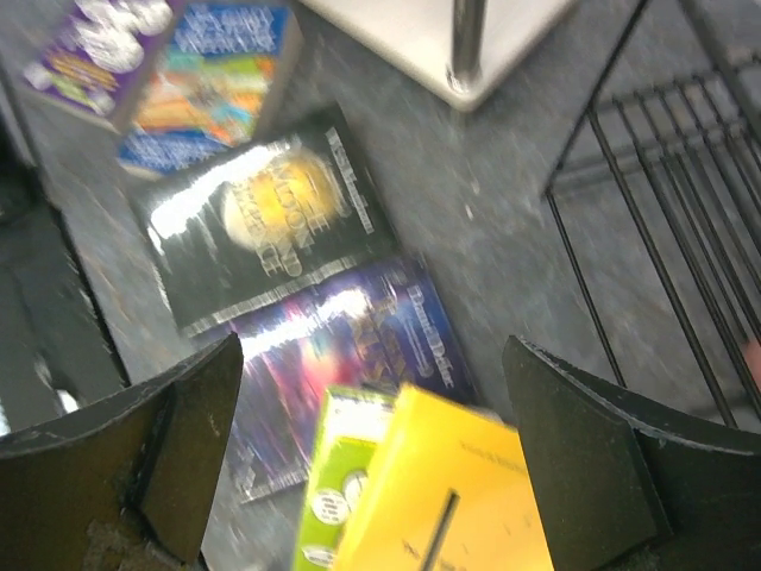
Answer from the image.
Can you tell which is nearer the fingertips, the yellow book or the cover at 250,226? the yellow book
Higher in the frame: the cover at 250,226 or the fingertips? the cover at 250,226
